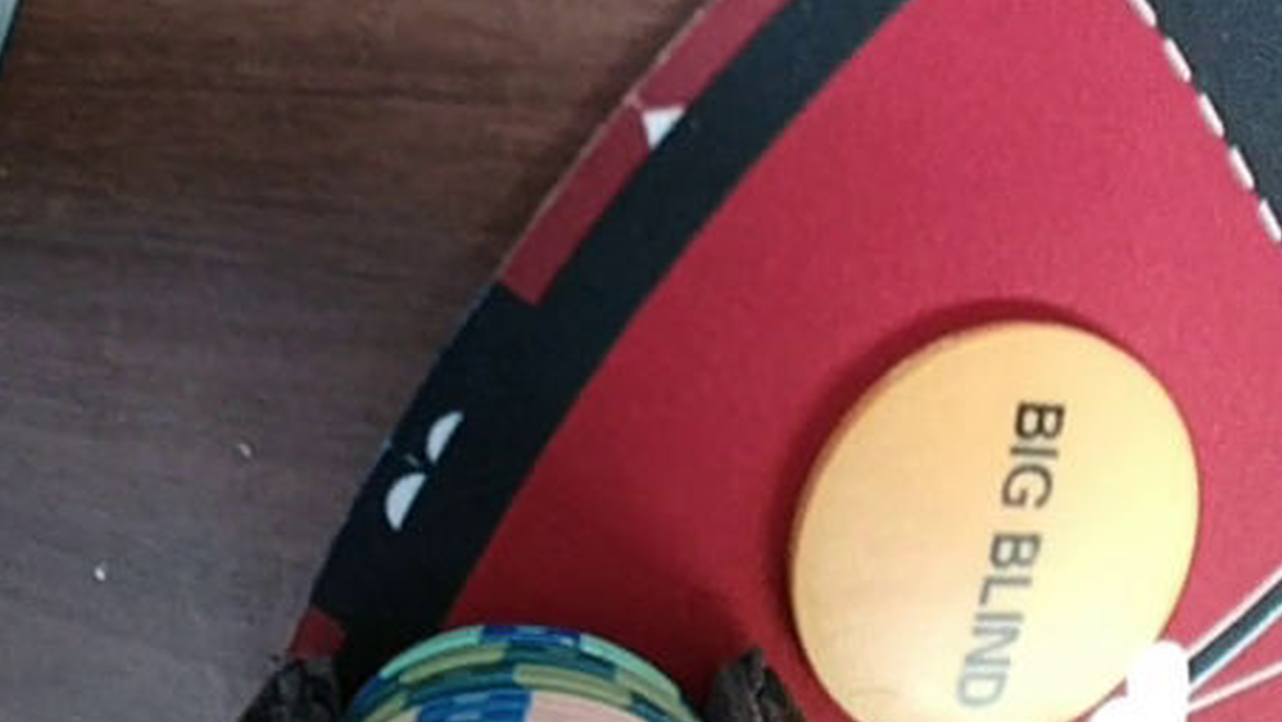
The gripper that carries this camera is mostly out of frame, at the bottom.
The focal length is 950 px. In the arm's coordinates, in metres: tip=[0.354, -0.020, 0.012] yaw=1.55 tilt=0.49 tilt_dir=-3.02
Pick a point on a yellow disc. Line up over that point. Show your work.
Yellow disc: at (1003, 505)
Going straight down, the gripper lands at: (527, 702)
Gap right in the image ≈ 0.052 m
Gap up in the image ≈ 0.022 m
Image right, in the arm's axes = (cos(yaw), sin(yaw)) = (cos(1.55), sin(1.55)) = (0.021, 1.000)
Image up, in the arm's axes = (-sin(yaw), cos(yaw)) = (-1.000, 0.021)
Move = gap right × image right + gap up × image up = 0.052 × (0.021, 1.000) + 0.022 × (-1.000, 0.021) = (-0.021, 0.052) m
Goal = tip + move = (0.354, -0.020) + (-0.021, 0.052) = (0.333, 0.032) m
Distance to move = √((-0.021)² + 0.052²) = 0.056 m
Lined up to begin with (within 0.02 m)? 0.056 ≥ 0.02, so no
